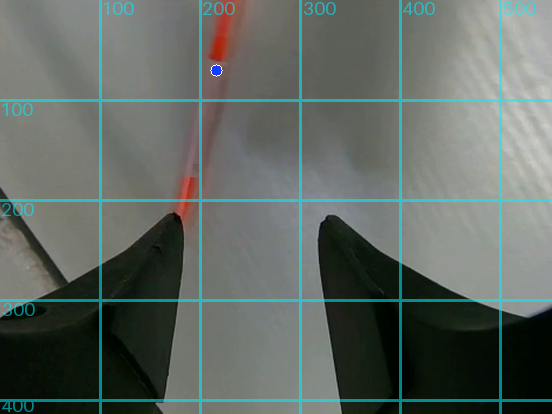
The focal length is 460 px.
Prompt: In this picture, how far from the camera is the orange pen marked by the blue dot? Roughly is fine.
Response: 7 in

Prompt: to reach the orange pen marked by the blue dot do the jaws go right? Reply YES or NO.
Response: NO

